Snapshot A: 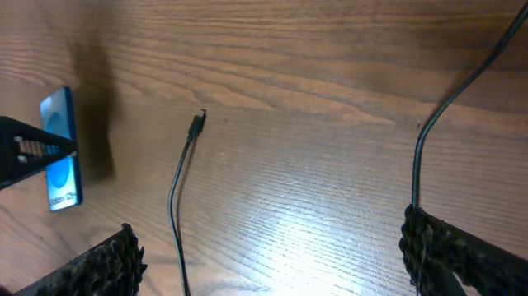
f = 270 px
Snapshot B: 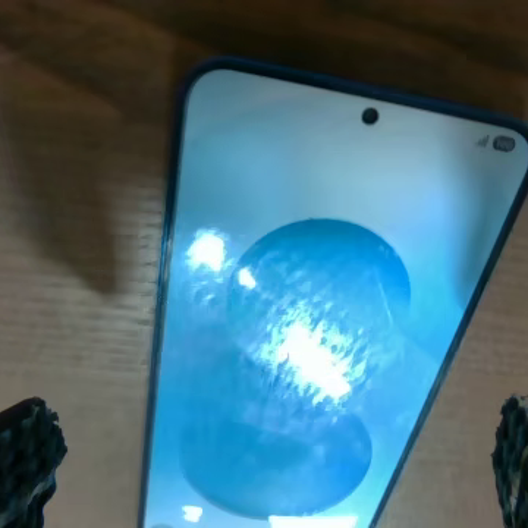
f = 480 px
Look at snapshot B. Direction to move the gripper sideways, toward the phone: right.
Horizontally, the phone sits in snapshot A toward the left.
